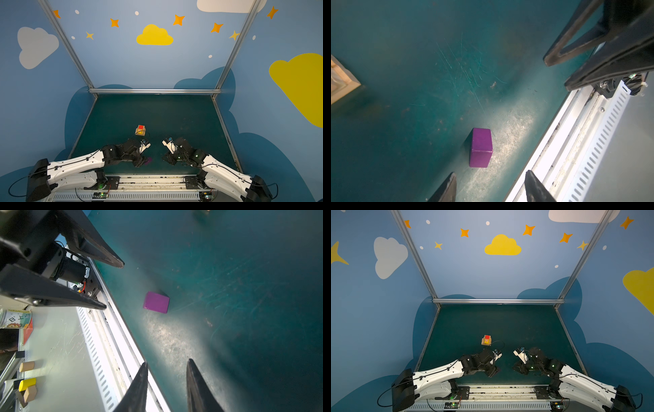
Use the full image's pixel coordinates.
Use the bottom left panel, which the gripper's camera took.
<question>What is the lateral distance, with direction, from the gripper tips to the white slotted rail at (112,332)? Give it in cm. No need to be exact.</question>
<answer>Left 12 centimetres</answer>
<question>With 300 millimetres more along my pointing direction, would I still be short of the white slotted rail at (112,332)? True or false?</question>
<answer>False</answer>
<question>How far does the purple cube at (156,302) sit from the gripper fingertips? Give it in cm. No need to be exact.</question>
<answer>12 centimetres</answer>
